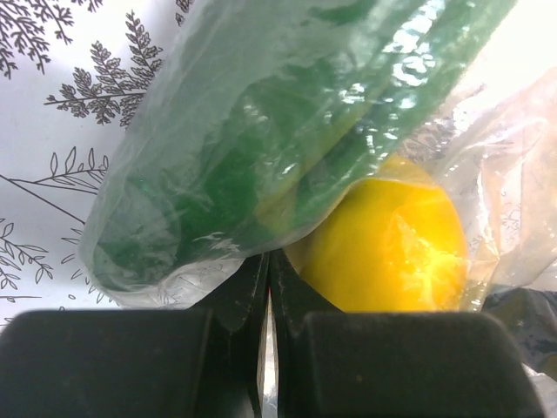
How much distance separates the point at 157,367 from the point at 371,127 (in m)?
0.079

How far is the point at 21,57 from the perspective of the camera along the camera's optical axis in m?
0.085

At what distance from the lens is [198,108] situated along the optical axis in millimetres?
89

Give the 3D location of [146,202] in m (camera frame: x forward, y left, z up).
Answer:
(0.098, 0.036, 0.003)

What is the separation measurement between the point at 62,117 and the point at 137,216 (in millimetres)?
35

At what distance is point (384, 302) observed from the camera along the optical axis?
0.112m

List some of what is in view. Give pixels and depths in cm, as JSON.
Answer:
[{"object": "yellow fruit", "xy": [383, 244], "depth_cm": 11.4}]

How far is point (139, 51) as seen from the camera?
0.094m

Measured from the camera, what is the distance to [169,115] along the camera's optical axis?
0.094 metres

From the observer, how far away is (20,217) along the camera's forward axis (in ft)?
0.352

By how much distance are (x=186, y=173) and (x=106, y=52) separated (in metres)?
0.039

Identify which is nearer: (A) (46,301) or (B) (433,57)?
(B) (433,57)

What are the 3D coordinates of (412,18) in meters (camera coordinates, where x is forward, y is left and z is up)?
(0.075, -0.032, 0.043)

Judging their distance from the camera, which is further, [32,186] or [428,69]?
[32,186]

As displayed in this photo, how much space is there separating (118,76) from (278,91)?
48 millimetres

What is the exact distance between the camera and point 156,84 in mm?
98

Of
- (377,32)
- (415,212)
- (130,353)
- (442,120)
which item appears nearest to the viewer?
(130,353)

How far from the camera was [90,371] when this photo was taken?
0.098 feet
